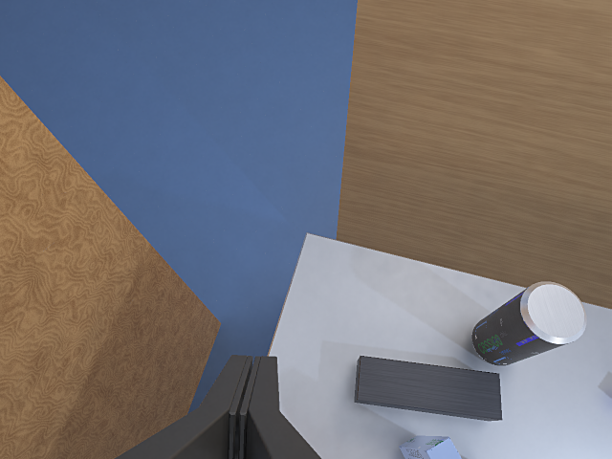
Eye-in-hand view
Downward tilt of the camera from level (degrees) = 64°
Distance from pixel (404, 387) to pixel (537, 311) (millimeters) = 146 mm
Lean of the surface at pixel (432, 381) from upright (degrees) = 90°
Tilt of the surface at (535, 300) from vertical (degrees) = 90°
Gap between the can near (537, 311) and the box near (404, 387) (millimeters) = 15 mm
